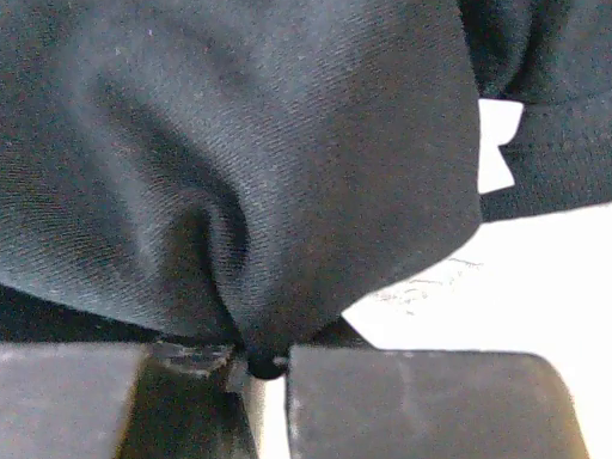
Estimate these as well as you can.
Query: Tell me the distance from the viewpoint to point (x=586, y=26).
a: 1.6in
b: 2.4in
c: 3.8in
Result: c
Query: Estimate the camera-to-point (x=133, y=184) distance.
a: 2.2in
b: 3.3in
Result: b
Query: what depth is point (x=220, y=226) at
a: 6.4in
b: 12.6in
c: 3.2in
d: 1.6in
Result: c
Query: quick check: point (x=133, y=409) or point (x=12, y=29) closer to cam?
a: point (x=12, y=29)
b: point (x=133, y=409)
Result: b
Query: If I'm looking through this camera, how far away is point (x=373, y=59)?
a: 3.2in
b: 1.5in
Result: a
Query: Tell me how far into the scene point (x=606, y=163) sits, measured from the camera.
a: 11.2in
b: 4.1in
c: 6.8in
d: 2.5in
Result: b
